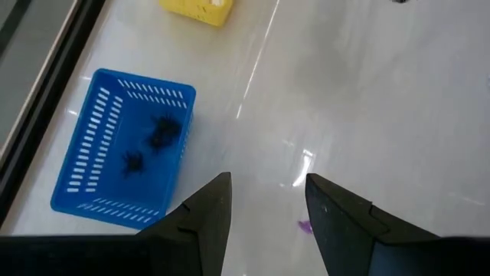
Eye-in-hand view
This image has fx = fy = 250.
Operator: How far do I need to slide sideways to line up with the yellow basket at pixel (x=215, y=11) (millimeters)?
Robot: Probably 49 millimeters left.
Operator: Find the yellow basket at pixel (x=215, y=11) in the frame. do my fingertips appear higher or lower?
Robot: In the frame, the fingertips appear lower than the yellow basket at pixel (x=215, y=11).
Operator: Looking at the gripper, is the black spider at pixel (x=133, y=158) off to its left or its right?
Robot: Should be left.
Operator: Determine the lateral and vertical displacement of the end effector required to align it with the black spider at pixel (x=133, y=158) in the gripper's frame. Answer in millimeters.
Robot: Shift 150 millimeters left and 69 millimeters down.
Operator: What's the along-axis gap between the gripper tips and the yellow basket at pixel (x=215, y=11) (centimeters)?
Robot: I'd say 23.8 centimeters.
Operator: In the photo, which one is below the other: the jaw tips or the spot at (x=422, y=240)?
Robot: In the photo, the spot at (x=422, y=240) is below the jaw tips.
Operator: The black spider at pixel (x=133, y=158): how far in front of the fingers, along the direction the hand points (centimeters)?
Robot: 18.0 centimeters more.
